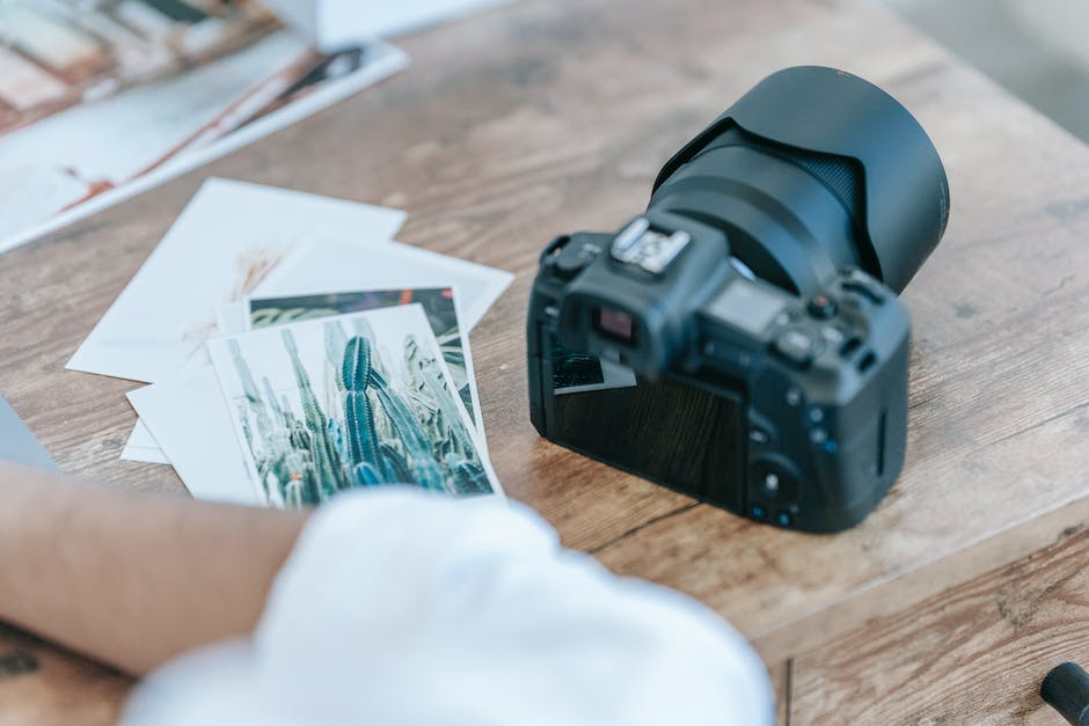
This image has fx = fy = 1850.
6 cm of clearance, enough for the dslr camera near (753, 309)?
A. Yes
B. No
B
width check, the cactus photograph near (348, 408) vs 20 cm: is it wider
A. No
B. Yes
A
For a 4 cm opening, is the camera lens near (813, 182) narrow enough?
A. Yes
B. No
B
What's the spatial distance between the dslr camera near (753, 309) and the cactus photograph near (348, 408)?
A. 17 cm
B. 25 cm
A
